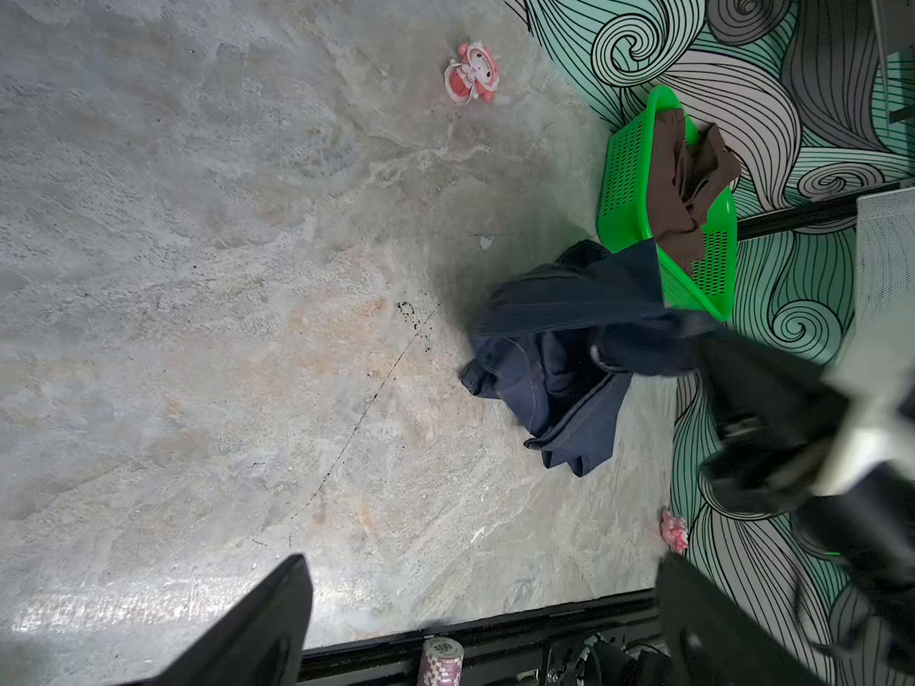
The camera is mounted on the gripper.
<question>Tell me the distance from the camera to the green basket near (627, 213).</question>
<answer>~22.9 inches</answer>
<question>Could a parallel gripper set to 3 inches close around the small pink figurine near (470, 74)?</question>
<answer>yes</answer>
